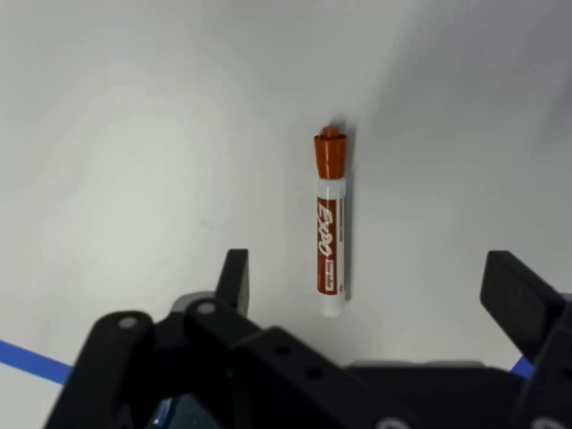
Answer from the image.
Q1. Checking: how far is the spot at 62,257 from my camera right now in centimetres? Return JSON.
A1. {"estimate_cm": 30.4}

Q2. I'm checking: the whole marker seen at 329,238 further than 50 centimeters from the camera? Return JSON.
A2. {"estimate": false}

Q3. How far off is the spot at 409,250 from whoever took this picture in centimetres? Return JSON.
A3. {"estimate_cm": 27.7}

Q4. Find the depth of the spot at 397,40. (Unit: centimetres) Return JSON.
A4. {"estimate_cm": 23.2}

